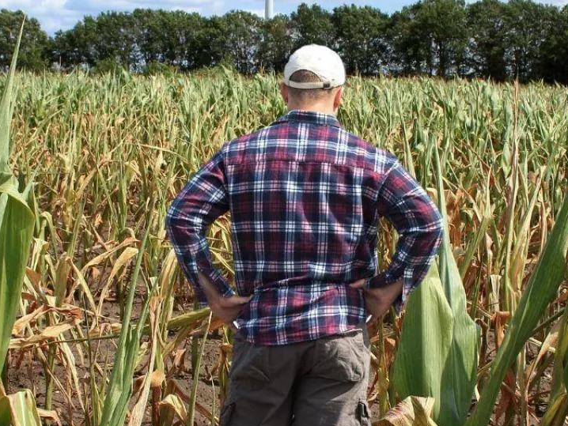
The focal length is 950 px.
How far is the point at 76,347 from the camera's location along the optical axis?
359 centimetres

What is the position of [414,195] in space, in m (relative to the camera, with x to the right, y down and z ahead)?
(0.29, -0.04, 2.11)

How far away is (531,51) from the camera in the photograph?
42467mm

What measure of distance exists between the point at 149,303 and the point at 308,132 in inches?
23.0

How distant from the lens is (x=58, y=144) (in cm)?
689

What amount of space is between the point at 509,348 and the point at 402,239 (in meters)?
0.55

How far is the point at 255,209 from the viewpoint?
7.05 ft

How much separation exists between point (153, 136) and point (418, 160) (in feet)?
10.6

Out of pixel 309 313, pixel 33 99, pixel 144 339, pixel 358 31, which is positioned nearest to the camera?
pixel 309 313

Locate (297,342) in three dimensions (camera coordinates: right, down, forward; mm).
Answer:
(31, 290, 2123)

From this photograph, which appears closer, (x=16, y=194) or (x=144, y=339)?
(x=16, y=194)

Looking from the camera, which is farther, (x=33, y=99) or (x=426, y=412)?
(x=33, y=99)

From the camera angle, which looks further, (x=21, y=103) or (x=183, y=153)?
(x=21, y=103)

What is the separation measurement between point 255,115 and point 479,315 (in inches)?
204

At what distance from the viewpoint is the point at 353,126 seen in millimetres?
6932

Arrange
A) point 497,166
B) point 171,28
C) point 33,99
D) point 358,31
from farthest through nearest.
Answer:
1. point 171,28
2. point 358,31
3. point 33,99
4. point 497,166

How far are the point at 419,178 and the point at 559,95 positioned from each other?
7.16m

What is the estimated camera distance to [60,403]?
3.55 m

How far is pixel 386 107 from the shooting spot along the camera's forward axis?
7.37 m

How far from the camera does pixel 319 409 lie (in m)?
2.18

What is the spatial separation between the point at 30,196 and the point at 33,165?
270 centimetres

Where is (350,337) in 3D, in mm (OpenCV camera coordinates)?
(151, 283, 2154)

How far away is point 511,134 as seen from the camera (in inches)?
166
